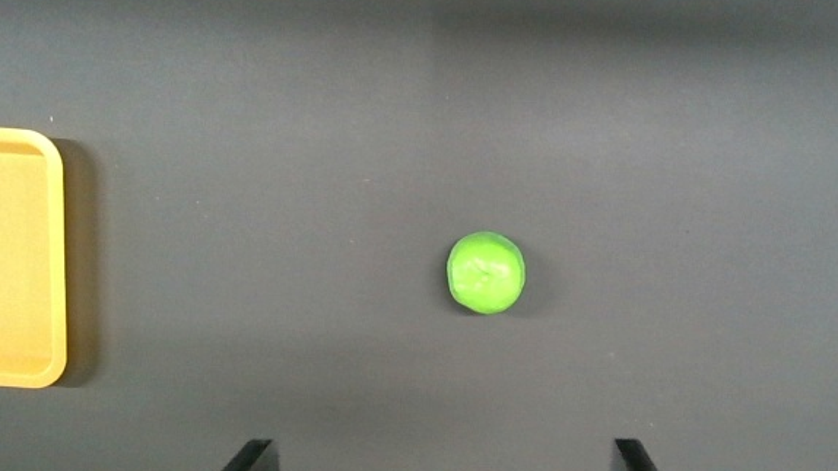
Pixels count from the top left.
Looking at this image, is the apple placed to the right or the left of the tray at pixel (29, 260)?
Answer:
Right
Hey, can you tell me if the apple is narrower than 1 inch? (Y/N)
Answer:
N
